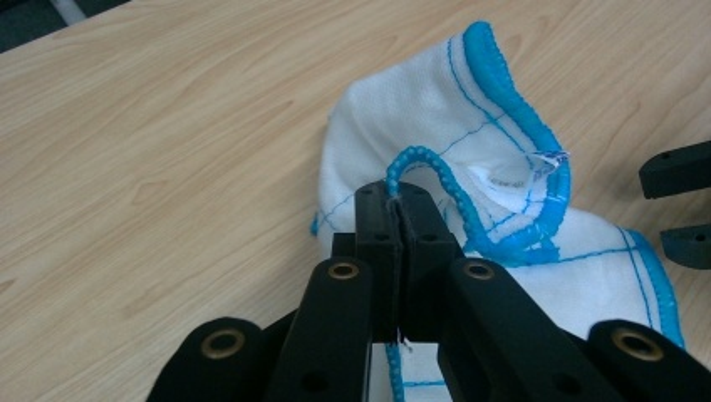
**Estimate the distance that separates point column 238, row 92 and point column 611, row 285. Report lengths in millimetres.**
238 millimetres

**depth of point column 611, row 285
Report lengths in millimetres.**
162 millimetres

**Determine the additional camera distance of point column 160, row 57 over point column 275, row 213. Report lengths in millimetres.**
71 millimetres

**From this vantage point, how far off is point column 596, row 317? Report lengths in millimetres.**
159 millimetres

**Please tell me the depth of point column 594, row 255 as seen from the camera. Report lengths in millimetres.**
168 millimetres

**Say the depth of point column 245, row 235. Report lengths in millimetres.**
189 millimetres

